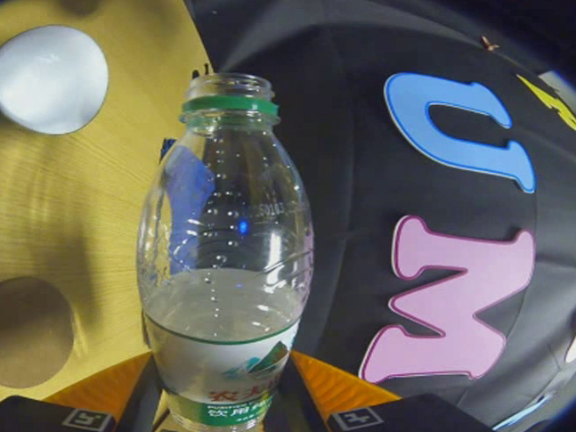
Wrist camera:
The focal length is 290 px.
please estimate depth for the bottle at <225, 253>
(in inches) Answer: 3.3
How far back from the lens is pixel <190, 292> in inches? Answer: 3.3
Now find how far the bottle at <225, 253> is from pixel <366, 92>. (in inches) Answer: 26.4
